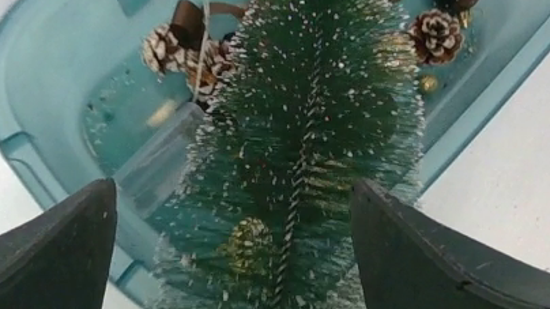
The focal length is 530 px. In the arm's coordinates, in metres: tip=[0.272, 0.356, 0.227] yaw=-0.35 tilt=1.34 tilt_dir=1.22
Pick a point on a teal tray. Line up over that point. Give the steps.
Teal tray: at (70, 95)
Going straight down, the gripper lands at: (246, 301)
Gap right in the image ~ -0.127 m
Gap up in the image ~ 0.143 m
Image right, in the arm's axes = (cos(yaw), sin(yaw)) = (cos(-0.35), sin(-0.35)) = (0.939, -0.343)
Image up, in the arm's axes = (-sin(yaw), cos(yaw)) = (0.343, 0.939)
Move = gap right * image right + gap up * image up = -0.127 * (0.939, -0.343) + 0.143 * (0.343, 0.939) = (-0.070, 0.178) m
Target = tip + move = (0.272, 0.356) + (-0.070, 0.178) = (0.202, 0.534) m
Distance to move = sqrt((-0.070)**2 + 0.178**2) = 0.191 m
Lined up before moving (within 0.02 m)? 0.191 >= 0.02, so no
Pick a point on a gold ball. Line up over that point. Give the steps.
Gold ball: at (429, 82)
Going straight down, the gripper lands at: (246, 301)
Gap right in the image ~ 0.136 m
Gap up in the image ~ 0.149 m
Image right, in the arm's axes = (cos(yaw), sin(yaw)) = (cos(-0.35), sin(-0.35)) = (0.939, -0.343)
Image up, in the arm's axes = (-sin(yaw), cos(yaw)) = (0.343, 0.939)
Move = gap right * image right + gap up * image up = 0.136 * (0.939, -0.343) + 0.149 * (0.343, 0.939) = (0.179, 0.093) m
Target = tip + move = (0.272, 0.356) + (0.179, 0.093) = (0.451, 0.449) m
Distance to move = sqrt(0.179**2 + 0.093**2) = 0.202 m
Lined up before moving (within 0.02 m)? 0.202 >= 0.02, so no
